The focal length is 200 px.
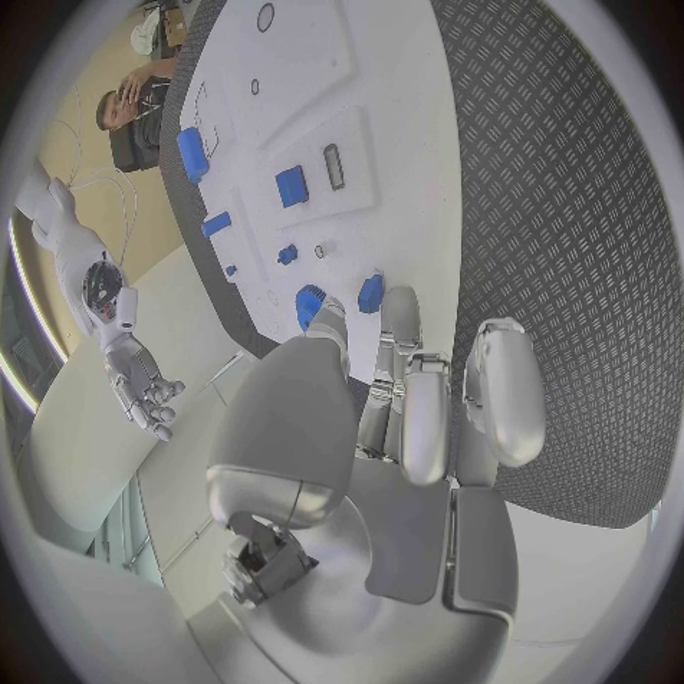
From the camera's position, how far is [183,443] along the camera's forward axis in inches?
43.30

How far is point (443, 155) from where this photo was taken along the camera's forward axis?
0.242ft

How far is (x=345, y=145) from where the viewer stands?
9.5 cm

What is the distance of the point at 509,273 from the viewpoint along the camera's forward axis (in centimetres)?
8.5

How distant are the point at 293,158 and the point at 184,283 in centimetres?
148.5

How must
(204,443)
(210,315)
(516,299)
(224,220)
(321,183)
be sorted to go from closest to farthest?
(516,299), (321,183), (224,220), (204,443), (210,315)

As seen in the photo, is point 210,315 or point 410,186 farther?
point 210,315

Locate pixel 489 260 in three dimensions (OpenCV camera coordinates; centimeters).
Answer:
(8.6, -3.9, 9.1)

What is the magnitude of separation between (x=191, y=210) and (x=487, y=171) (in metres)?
0.513

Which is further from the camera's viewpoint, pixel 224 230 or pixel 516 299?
pixel 224 230

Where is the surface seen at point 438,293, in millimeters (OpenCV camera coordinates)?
(65, -26, 119)

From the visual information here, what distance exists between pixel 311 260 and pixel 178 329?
1.512 metres

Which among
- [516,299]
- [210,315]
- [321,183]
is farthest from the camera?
[210,315]

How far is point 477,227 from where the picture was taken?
86 mm

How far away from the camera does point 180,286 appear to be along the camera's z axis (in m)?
1.082

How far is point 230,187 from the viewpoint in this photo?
191mm

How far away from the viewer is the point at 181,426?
121.2 centimetres

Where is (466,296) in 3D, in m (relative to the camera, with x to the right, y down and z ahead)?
(0.082, -0.024, 0.112)

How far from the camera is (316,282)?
0.193 metres

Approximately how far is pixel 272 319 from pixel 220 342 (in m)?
1.469

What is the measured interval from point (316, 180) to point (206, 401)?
5.681ft

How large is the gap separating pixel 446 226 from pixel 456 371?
0.096 meters

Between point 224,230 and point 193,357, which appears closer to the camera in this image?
point 224,230
